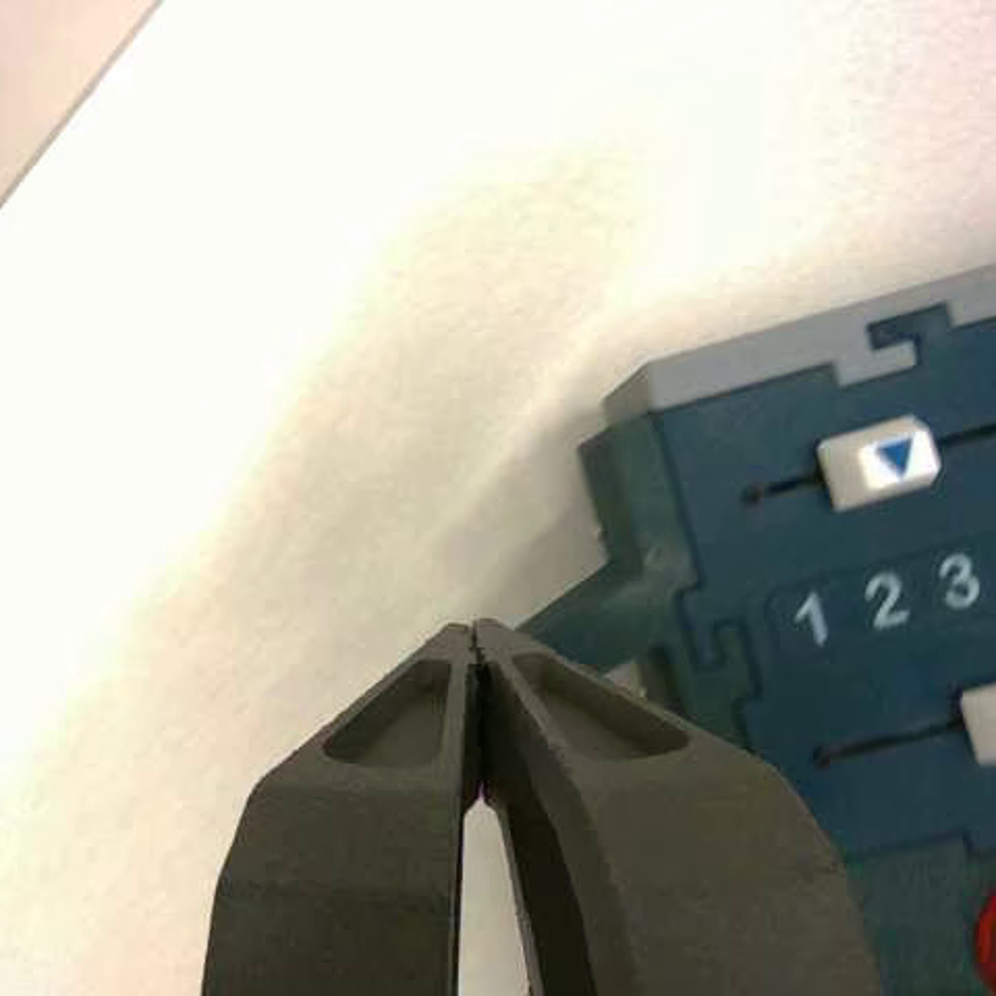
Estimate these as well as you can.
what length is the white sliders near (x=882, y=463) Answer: 24mm
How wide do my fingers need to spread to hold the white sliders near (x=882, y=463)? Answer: 15mm
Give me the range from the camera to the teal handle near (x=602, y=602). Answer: 201mm
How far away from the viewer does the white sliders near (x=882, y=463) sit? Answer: 189mm
